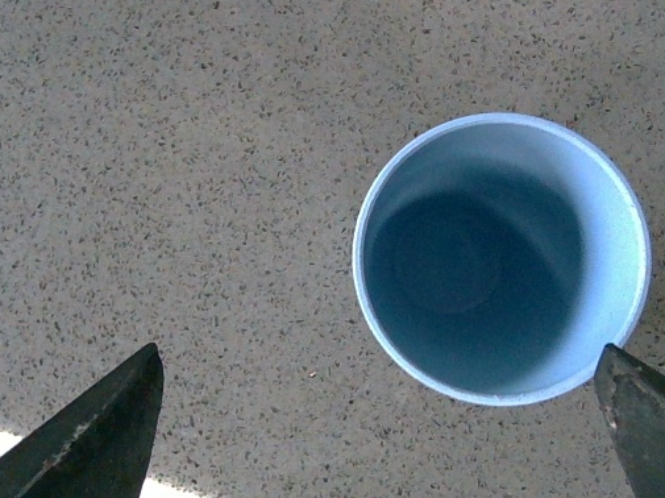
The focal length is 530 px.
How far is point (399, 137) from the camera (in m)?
0.244
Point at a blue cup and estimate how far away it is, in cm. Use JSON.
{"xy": [502, 250], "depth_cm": 23.5}
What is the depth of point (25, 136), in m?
0.259
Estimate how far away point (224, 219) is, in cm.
24.7
